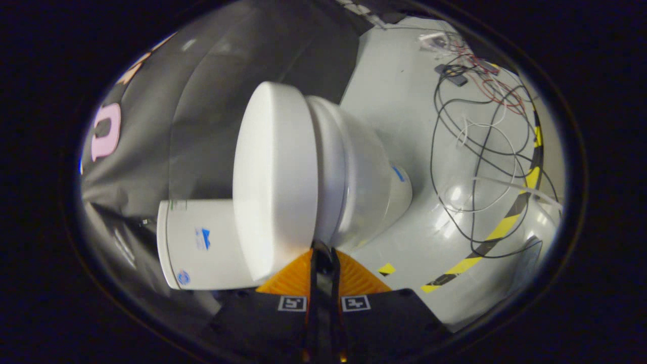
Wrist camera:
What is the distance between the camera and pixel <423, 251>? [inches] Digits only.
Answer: 14.7
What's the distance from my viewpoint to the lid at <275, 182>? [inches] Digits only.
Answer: 4.6
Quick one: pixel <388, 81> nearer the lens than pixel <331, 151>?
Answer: No
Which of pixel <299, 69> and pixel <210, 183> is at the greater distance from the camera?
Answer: pixel <210, 183>
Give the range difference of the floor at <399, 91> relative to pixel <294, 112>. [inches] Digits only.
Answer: 13.6
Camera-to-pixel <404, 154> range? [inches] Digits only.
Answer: 18.4
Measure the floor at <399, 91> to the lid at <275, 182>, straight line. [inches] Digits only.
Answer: 24.9
